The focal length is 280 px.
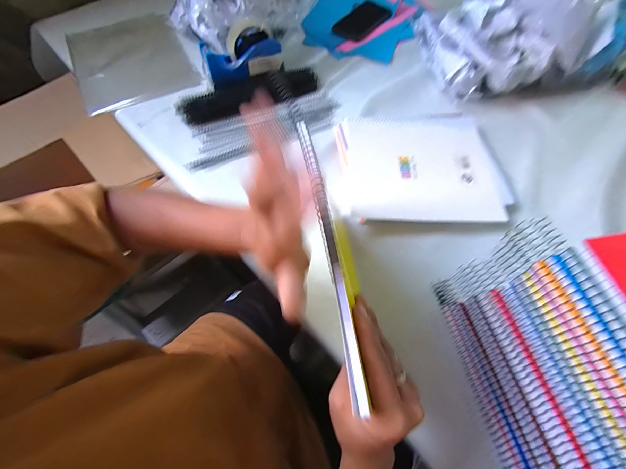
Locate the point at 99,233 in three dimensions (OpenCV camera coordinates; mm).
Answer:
(-190, -1, 247)

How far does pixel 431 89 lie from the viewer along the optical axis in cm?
60.8

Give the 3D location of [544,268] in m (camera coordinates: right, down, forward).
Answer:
(0.208, 0.031, 0.249)

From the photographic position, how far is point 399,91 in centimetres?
60.8

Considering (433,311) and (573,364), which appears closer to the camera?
(573,364)

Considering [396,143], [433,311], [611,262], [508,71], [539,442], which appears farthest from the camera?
[508,71]

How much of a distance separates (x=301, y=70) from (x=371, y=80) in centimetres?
15.6

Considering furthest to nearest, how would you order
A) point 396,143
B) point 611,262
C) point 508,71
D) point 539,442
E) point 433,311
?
1. point 508,71
2. point 396,143
3. point 433,311
4. point 539,442
5. point 611,262

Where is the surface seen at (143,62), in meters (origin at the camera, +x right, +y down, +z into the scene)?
(-0.392, -0.399, 0.642)

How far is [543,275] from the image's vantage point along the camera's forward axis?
0.821ft

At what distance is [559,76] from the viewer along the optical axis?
0.577 m

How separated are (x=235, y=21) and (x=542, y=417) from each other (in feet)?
2.279

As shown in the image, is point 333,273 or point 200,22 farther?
point 200,22

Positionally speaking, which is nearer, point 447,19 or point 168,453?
point 168,453

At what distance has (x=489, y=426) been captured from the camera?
0.317 m

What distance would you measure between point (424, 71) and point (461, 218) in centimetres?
39.3

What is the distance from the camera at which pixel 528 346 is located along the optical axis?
10.89 inches

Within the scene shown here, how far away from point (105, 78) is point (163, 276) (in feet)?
2.710

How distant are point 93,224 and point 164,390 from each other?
6.20 inches

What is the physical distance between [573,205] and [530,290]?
1.019 ft

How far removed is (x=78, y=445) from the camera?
161mm

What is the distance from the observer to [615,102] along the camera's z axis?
2.024 feet

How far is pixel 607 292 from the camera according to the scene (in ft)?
0.695
